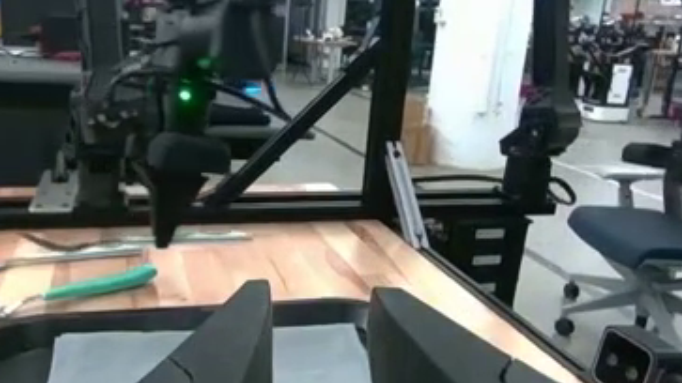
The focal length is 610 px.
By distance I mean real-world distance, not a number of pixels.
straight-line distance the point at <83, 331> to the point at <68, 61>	78.8 centimetres.
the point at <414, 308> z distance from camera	9.4 centimetres.
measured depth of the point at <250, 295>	9.8 centimetres.
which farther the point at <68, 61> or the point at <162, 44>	The point at <68, 61>.
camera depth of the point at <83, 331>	46.1 centimetres.
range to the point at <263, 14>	45.8 centimetres.
